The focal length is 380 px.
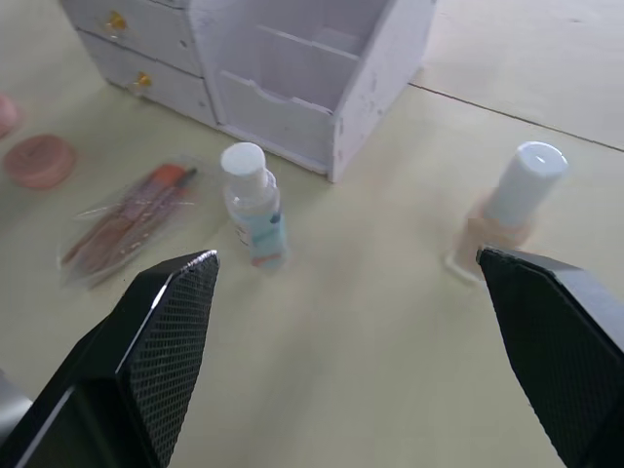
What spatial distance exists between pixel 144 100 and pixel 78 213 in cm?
14.0

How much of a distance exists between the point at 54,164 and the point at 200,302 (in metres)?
0.32

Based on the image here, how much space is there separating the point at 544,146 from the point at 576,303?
0.16m

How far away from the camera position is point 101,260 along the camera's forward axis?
276 millimetres

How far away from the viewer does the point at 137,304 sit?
0.07m

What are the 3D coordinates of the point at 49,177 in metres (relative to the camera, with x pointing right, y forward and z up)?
(-0.221, 0.320, 0.044)

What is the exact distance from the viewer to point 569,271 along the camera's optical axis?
0.07 m

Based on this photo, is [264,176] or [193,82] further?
[193,82]

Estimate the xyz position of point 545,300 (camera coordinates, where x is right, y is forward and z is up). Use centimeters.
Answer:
(4.5, 7.2, -1.3)

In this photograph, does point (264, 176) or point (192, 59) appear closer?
point (264, 176)

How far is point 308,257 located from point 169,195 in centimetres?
12.7

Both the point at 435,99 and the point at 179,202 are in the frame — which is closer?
the point at 179,202

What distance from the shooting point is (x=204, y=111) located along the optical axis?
0.33 m

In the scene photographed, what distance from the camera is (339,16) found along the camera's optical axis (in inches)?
15.25

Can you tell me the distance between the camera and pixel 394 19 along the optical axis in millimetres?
273

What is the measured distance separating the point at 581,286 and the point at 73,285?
0.964 feet

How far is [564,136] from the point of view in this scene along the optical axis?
34.4 centimetres

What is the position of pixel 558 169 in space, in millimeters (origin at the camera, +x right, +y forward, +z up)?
(122, 186, 30)

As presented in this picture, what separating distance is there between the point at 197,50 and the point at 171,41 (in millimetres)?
24

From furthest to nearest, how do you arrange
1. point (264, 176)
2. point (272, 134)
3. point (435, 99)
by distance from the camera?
point (435, 99) → point (272, 134) → point (264, 176)

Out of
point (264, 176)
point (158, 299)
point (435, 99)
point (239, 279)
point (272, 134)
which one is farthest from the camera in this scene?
point (435, 99)

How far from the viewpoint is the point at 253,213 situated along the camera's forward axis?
0.22m

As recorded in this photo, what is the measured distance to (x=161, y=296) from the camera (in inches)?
2.67
